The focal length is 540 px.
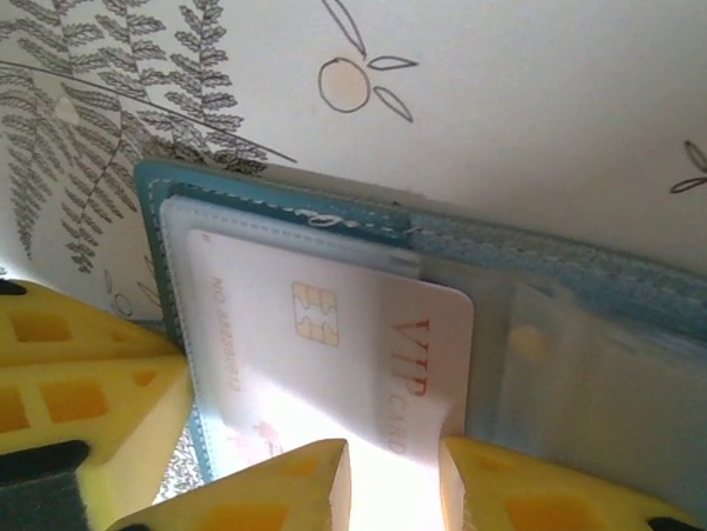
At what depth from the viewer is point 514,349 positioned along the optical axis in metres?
0.08

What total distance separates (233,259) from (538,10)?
0.210 ft

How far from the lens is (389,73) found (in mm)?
74

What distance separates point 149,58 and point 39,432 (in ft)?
0.21

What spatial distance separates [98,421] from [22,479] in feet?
0.05

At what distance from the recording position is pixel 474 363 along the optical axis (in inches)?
3.22

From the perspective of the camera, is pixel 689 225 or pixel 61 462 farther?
pixel 61 462

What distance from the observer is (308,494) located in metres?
0.07

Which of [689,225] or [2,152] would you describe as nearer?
[689,225]

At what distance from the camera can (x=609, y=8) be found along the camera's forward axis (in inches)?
2.24

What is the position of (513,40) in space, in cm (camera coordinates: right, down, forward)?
(1.9, -2.7, 6.4)

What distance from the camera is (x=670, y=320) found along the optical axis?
65 mm

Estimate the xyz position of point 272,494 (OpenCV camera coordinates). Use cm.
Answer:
(-1.1, 3.0, 7.3)

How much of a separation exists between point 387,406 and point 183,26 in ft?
0.24

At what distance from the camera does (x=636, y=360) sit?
6.8 centimetres

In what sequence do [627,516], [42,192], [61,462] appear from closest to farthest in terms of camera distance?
[627,516], [61,462], [42,192]

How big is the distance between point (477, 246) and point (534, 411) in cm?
2.7

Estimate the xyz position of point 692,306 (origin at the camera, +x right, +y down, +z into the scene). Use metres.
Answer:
(0.042, 0.005, 0.063)

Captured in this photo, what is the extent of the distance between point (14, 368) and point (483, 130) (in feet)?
0.29

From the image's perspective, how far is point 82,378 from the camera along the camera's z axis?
10.3cm

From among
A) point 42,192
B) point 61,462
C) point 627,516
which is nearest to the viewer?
point 627,516

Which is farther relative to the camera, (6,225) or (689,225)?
(6,225)

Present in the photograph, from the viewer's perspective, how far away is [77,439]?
0.09m
